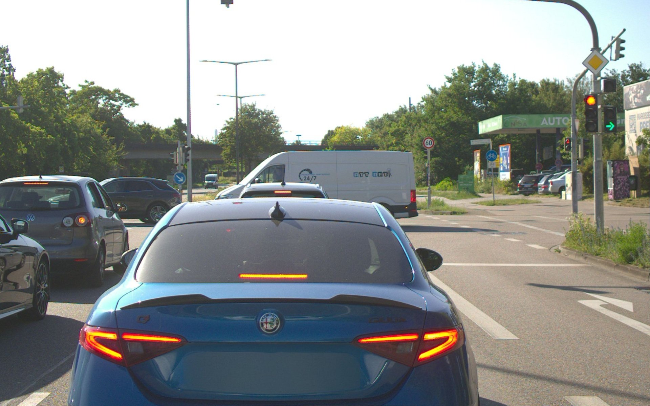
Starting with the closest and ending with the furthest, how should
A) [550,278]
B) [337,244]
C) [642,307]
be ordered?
[337,244] < [642,307] < [550,278]

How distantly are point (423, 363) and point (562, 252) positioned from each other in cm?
2042

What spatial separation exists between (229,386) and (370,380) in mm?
562

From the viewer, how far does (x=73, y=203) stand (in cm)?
1602

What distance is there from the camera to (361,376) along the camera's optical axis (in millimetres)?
4647

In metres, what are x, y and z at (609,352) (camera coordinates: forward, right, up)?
(10.54, 2.60, -1.39)

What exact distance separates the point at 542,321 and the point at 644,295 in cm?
377

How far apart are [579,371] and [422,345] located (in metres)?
5.11

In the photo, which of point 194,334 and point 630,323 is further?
point 630,323

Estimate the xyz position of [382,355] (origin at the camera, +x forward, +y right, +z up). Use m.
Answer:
(4.63, 0.24, -0.62)

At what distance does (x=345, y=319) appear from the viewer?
4.55m

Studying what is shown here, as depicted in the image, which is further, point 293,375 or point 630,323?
point 630,323

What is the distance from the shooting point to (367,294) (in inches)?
193

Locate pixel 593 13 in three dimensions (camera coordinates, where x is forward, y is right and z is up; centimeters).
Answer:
(2465, 575, 391)

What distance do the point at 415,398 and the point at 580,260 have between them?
18.3 meters

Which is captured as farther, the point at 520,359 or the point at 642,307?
the point at 642,307

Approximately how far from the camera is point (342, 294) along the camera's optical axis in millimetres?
4869

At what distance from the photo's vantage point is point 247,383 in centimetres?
457

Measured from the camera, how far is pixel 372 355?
4588mm

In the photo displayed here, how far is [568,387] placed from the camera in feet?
28.3

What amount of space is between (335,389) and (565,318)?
29.7 ft

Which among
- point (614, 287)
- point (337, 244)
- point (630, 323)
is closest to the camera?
point (337, 244)

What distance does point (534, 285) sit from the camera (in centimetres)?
1734
